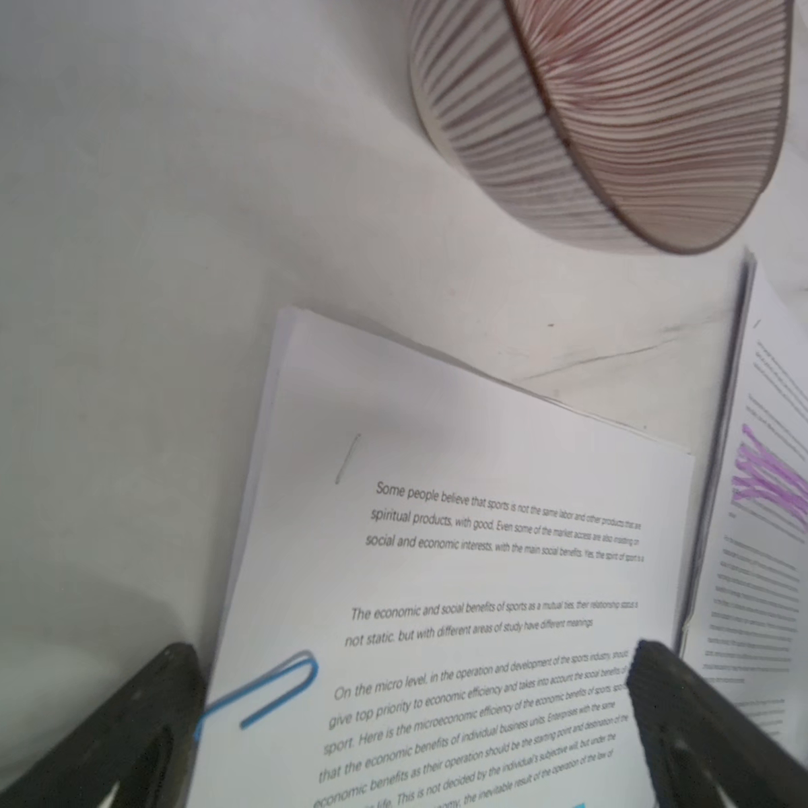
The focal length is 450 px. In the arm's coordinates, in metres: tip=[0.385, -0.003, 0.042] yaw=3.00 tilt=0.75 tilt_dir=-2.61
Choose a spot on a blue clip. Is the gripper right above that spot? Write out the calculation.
Blue clip: pixel (264, 692)
Where the gripper would land: (340, 611)
Gap right in the picture ≈ -0.019 m
Gap up in the picture ≈ -0.013 m
Picture right, in the arm's axes = (cos(yaw), sin(yaw)) = (cos(3.00), sin(3.00)) = (-0.990, 0.141)
Picture up, in the arm's axes = (-sin(yaw), cos(yaw)) = (-0.141, -0.990)
Move = gap right × picture right + gap up × picture up = -0.019 × (-0.990, 0.141) + (-0.013) × (-0.141, -0.990) = (0.021, 0.010) m
Goal = tip + move = (0.385, -0.003) + (0.021, 0.010) = (0.406, 0.007) m
Distance to move = √(0.021² + 0.010²) = 0.023 m
Lined up (within 0.02 m)? 0.023 ≥ 0.02, so no
